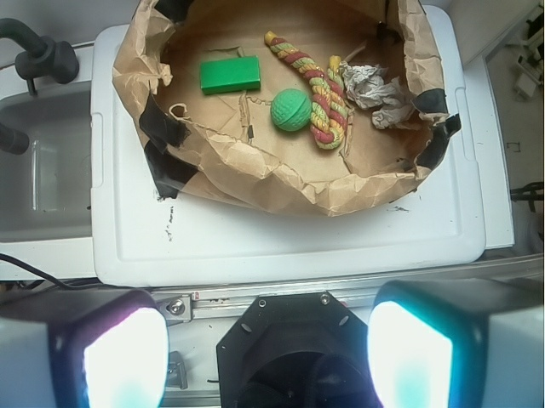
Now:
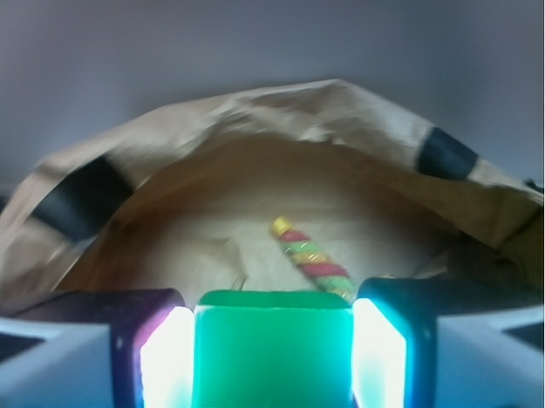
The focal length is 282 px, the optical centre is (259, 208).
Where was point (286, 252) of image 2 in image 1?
[274, 52]
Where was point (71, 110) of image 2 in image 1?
out of view
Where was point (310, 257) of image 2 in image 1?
[289, 51]
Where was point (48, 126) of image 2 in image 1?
out of view
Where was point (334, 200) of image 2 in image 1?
[301, 18]
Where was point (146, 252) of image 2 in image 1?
[186, 62]
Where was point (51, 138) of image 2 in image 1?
out of view
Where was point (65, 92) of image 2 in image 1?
out of view
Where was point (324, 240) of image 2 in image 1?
[296, 44]
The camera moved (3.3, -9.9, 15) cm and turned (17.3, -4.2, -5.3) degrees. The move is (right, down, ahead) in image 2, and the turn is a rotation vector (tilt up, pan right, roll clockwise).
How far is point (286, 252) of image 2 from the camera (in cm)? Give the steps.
In image 1: (274, 52)
Lens distortion: small
Without the rotation = (274, 52) rotated by (-17.3, 4.2, 5.3) degrees = (302, 152)
Parallax in y = 152 − 252 = -100 px
Pixels from centre = 152 − 208 = -56 px
Depth = (focal length × move down − pixels from centre × move ahead) ÷ parallax = (282 × (-9.9) − (-56) × 15) ÷ (-100) = (-2791.8 − (-840)) ÷ (-100) = -1951.8 ÷ (-100) = 19.5 cm
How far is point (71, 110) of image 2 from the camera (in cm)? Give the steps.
In image 1: out of view, so can't triangulate
Estimated depth ≈ 21.0 cm
